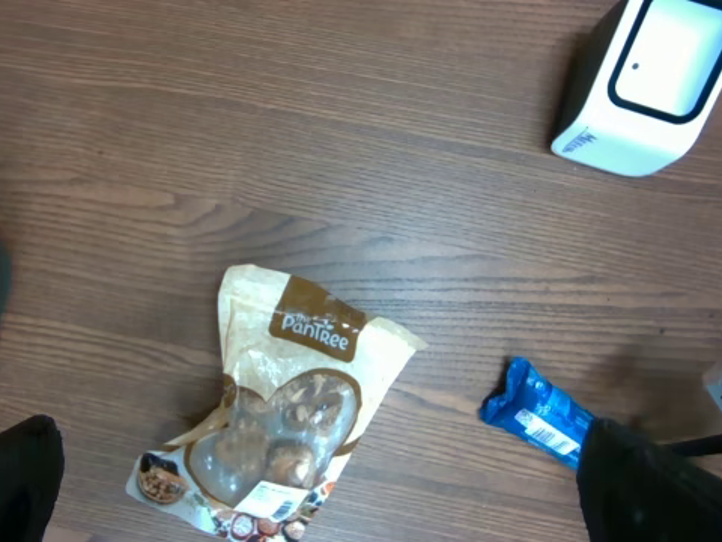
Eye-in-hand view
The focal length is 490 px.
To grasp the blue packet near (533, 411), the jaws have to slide right.
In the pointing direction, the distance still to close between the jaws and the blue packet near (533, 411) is 9 in.
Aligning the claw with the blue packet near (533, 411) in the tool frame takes 7 in right and 7 in down.
